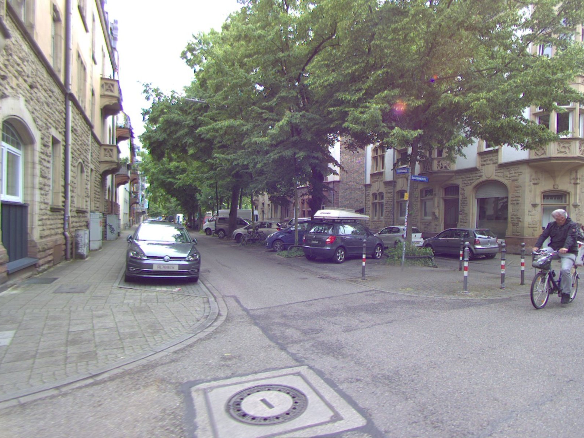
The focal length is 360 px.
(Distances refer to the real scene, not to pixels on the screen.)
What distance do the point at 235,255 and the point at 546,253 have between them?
10986 millimetres

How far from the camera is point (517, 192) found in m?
18.0

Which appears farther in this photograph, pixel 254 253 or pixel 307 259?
pixel 254 253

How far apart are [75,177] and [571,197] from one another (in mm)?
22250

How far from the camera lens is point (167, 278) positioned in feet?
30.1

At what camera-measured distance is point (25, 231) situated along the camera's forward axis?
30.0ft

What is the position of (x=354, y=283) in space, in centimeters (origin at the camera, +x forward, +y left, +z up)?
(838, -148, -145)

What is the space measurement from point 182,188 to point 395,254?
1641 inches

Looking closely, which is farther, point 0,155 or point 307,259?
point 307,259

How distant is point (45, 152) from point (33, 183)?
143cm

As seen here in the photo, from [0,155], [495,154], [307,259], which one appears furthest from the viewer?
[495,154]

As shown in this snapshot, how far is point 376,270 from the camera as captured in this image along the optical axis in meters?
10.3

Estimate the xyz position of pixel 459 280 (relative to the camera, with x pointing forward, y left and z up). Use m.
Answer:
(8.52, -4.03, -1.41)

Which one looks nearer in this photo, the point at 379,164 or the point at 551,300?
the point at 551,300

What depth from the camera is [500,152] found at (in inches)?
740

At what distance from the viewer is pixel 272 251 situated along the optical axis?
15979mm

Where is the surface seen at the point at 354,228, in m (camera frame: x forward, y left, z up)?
(13.77, -2.41, -0.35)

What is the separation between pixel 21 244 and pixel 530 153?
2047 cm

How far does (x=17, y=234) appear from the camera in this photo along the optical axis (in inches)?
340

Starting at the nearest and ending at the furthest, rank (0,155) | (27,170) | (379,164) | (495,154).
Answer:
(0,155), (27,170), (495,154), (379,164)

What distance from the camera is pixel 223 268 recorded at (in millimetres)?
11277

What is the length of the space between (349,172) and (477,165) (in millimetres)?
17688

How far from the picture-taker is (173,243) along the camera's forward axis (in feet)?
28.6
